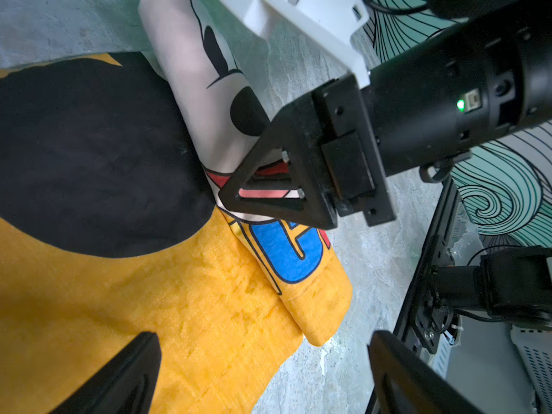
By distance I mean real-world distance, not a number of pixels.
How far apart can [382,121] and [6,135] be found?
21.7 cm

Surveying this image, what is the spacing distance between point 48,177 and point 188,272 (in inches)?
4.19

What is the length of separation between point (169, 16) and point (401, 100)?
0.173 m

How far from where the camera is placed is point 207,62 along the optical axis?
0.580 feet

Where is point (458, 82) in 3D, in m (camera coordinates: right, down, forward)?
(0.084, -0.054, 0.112)

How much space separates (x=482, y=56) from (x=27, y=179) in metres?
0.247

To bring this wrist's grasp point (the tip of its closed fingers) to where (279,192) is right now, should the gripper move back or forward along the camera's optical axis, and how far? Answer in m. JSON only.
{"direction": "forward", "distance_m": 0.076}

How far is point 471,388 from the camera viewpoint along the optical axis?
1.356 feet

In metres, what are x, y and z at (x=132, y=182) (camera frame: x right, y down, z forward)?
(-0.107, -0.017, 0.167)

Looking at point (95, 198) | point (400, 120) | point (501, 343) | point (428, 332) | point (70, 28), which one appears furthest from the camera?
point (501, 343)

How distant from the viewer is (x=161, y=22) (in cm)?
17.1

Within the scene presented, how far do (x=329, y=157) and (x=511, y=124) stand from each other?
0.086m

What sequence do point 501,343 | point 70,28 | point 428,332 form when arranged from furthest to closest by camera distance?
point 501,343 > point 428,332 > point 70,28

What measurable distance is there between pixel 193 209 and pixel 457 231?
56.1cm

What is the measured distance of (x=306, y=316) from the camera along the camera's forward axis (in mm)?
207

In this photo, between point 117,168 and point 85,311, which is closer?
point 85,311

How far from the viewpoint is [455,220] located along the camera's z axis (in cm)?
52.6

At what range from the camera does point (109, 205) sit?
155 millimetres

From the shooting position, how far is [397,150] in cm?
12.7

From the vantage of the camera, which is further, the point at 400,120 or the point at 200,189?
the point at 200,189

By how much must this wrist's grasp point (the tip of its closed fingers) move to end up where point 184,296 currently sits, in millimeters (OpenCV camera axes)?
(-66, 13, 78)

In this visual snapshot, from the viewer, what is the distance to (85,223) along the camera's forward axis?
0.476 feet

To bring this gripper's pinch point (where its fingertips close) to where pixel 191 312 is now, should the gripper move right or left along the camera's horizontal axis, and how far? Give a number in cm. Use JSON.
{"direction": "left", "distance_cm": 6.1}

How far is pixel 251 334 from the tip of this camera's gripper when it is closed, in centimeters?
11.7

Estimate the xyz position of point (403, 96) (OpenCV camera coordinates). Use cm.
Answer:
(6.3, -5.2, 11.9)

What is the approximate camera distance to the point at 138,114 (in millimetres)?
182

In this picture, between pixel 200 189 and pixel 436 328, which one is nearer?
pixel 200 189
